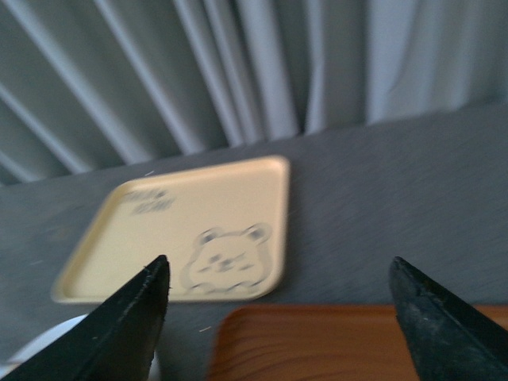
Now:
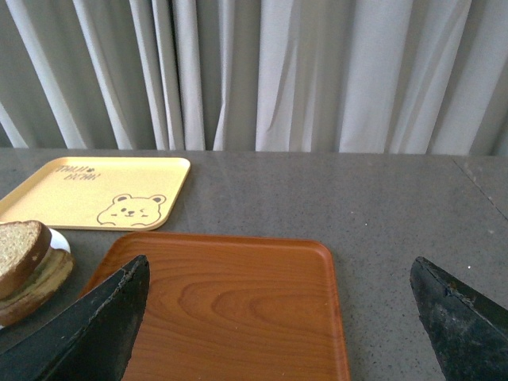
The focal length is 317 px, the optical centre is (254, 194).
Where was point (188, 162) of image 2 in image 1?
[284, 161]
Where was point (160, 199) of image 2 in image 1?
[261, 232]
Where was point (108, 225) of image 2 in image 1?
[201, 291]
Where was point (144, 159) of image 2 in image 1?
[225, 168]
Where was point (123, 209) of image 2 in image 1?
[215, 258]
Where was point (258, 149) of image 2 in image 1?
[376, 118]
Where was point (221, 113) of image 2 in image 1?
[317, 79]
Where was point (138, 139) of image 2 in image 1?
[204, 134]
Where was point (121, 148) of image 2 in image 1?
[188, 151]
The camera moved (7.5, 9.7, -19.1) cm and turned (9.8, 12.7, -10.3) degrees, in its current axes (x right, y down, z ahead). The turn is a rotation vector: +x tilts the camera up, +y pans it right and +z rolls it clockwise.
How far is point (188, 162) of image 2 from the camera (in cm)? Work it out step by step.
In image 1: (284, 161)
Lens distortion: small
With the camera's turn undone = (284, 161) rotated by (-9.8, -12.7, 10.3) degrees = (214, 215)
Shift in y = 215 − 162 = 53 px
Pixels from centre = 215 − 194 = 21 px
Depth = (focal length × move down − pixels from centre × move ahead) / shift = (317 × 9.7 − 21 × (-19.1)) / 53 = (3074.9 − (-401.1)) / 53 = 3476 / 53 = 65.6 cm
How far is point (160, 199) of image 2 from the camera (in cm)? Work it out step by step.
In image 1: (261, 232)
Lens distortion: small
With the camera's turn undone = (261, 232) rotated by (-9.8, -12.7, 10.3) degrees = (177, 284)
Shift in y = 284 − 199 = 85 px
Pixels from centre = 284 − 194 = 90 px
Depth = (focal length × move down − pixels from centre × move ahead) / shift = (317 × 9.7 − 90 × (-19.1)) / 85 = (3074.9 − (-1719)) / 85 = 4793.9 / 85 = 56.4 cm
